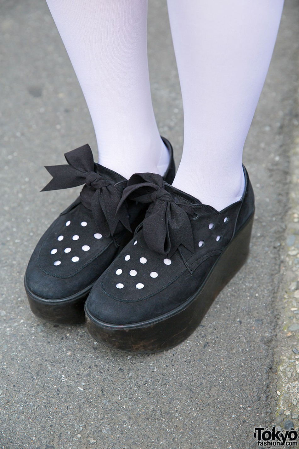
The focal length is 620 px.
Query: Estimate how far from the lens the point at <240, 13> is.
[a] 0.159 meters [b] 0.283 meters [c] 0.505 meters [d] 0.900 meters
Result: [c]
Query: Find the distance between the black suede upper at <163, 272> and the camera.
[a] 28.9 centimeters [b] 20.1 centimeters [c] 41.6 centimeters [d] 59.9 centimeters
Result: [d]
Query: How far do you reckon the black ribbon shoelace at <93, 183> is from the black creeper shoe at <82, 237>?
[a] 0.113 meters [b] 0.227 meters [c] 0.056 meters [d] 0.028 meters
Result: [c]
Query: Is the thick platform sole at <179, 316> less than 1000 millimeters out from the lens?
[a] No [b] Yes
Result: [b]
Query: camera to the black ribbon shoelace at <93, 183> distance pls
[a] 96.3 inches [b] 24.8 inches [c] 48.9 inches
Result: [b]
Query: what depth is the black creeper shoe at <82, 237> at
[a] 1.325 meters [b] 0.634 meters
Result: [b]
